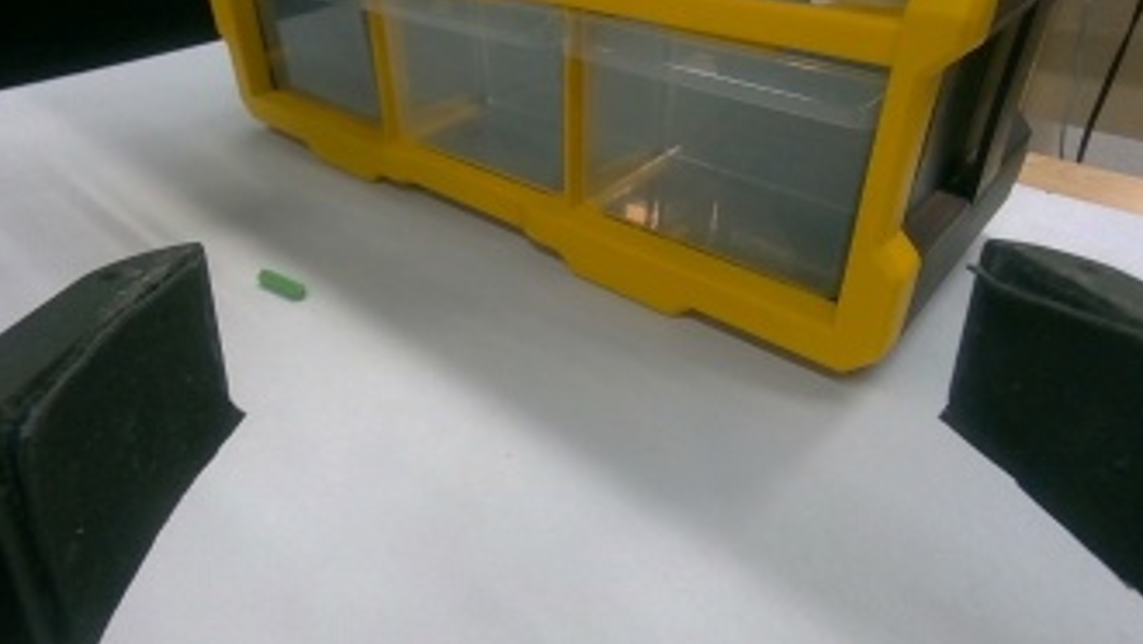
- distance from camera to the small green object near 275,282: 32.2 centimetres
